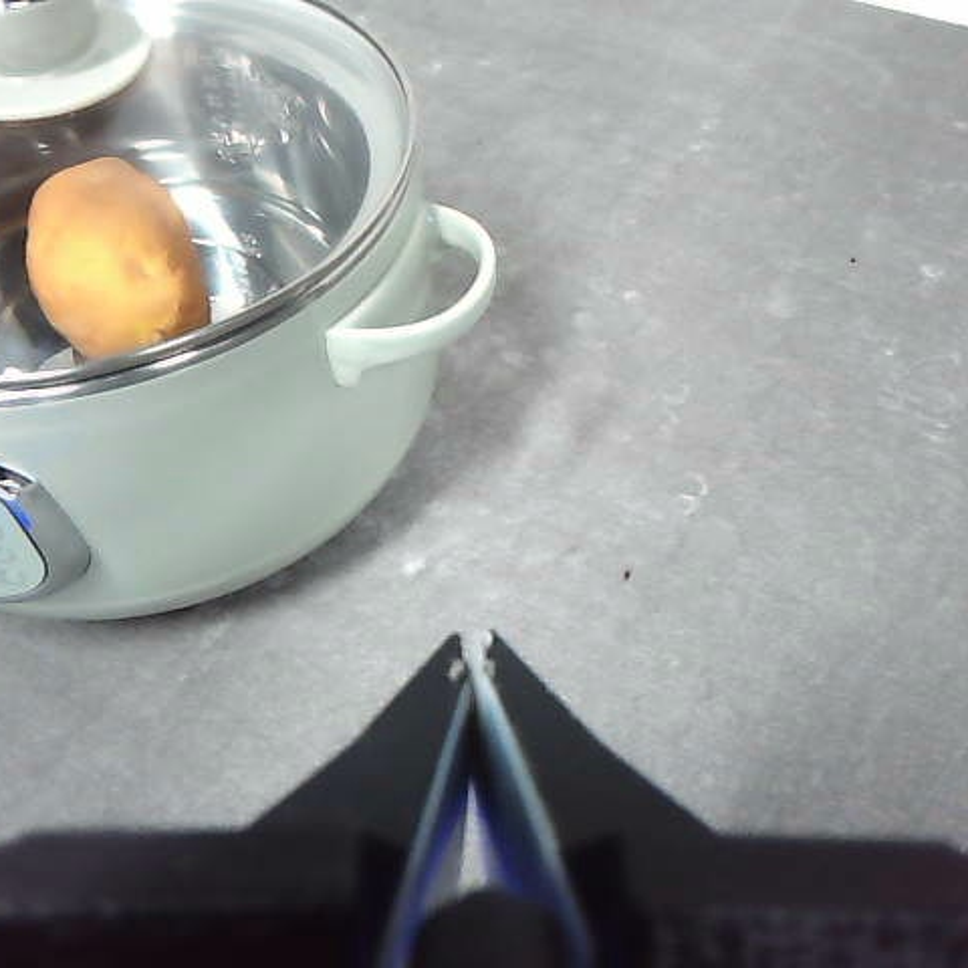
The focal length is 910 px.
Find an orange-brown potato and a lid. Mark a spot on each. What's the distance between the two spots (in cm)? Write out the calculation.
Orange-brown potato: at (115, 271), depth ≈ 32.6 cm
Lid: at (263, 109), depth ≈ 37.8 cm
Gap across the image ≈ 8.9 cm
Depth gap = 37.8 − 32.6 = 5.2 cm
Distance = √(gap across the image² + depth gap²) = √(8.9² + 5.2²) = 10.3 cm
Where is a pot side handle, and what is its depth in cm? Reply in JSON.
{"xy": [357, 351], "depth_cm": 28.0}
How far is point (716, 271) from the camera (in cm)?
47.6
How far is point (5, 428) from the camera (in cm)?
24.8
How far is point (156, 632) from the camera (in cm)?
34.9
